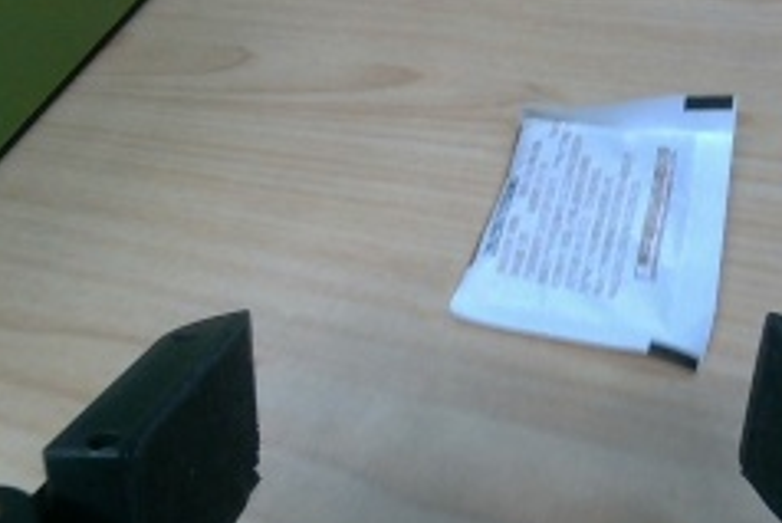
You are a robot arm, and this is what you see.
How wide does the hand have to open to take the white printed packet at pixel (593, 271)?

4.5 centimetres

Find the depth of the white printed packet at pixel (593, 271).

14.3 centimetres

